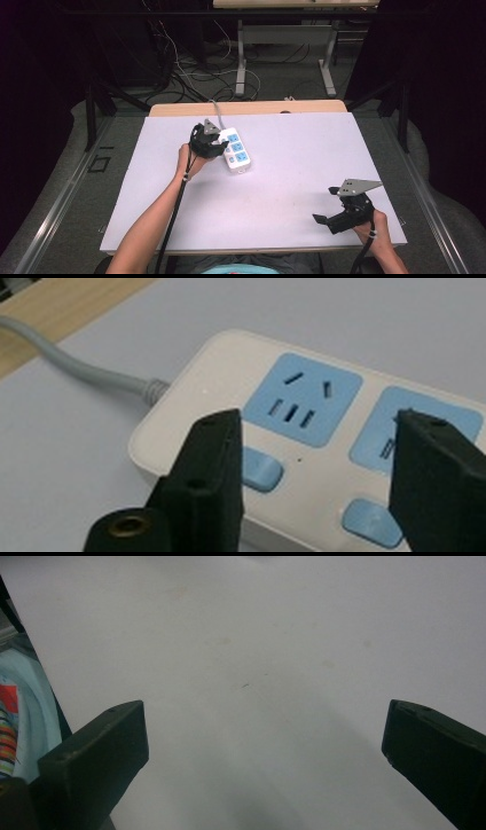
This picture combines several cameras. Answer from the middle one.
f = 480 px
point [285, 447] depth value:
160 mm
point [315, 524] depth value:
142 mm
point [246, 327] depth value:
244 mm
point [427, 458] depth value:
89 mm
